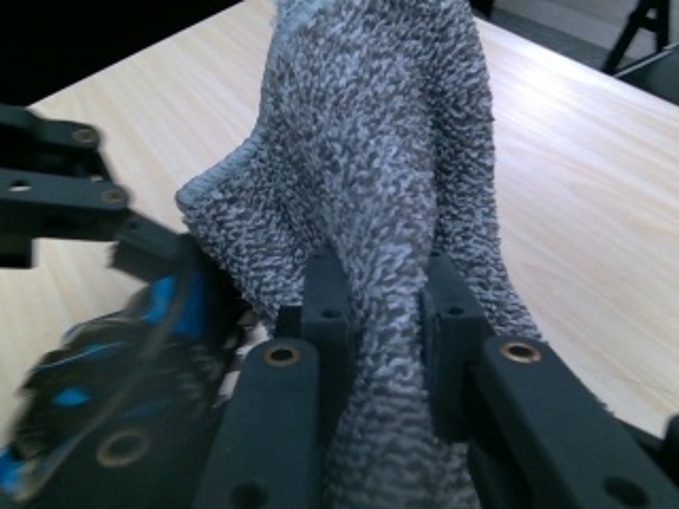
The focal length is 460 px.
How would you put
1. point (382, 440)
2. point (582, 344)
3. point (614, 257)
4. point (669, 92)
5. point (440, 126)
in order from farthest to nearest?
point (669, 92), point (614, 257), point (582, 344), point (440, 126), point (382, 440)

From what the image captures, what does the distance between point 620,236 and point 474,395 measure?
24.3 centimetres

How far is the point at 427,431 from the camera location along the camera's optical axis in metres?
0.079

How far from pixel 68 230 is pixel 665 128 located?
35.7 centimetres

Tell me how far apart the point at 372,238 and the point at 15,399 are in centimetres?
26.9

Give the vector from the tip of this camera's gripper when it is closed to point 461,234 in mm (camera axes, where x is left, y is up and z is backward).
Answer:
(-23, 11, 0)

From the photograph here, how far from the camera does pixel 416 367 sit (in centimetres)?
8.1

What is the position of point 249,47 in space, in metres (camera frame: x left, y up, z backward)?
(0.086, 0.197, -0.436)

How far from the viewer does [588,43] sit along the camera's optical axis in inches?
55.91

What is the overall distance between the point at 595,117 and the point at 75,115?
0.429 meters

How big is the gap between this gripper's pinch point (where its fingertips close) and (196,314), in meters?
0.047

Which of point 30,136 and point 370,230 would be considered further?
point 30,136

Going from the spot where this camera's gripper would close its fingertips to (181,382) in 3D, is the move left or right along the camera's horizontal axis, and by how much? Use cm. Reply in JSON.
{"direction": "left", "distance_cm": 4.6}

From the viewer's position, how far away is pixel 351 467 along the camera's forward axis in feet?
0.255

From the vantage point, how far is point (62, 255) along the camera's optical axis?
31.6cm

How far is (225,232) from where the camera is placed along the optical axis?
107mm

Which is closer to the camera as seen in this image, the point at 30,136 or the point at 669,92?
the point at 30,136

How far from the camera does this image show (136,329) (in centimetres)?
12.2

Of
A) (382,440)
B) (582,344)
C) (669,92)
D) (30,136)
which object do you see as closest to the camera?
(382,440)

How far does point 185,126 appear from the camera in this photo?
0.381 m

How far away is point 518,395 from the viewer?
61 millimetres

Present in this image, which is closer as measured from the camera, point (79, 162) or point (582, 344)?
point (79, 162)

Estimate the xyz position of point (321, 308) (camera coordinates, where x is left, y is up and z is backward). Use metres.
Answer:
(0.003, -0.009, -0.079)

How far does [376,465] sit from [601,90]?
359mm

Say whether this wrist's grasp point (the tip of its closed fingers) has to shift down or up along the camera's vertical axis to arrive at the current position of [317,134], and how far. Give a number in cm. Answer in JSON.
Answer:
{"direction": "up", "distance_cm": 3.1}

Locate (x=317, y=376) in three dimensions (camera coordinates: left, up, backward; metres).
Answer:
(0.003, -0.017, -0.065)

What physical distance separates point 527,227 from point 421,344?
224 millimetres
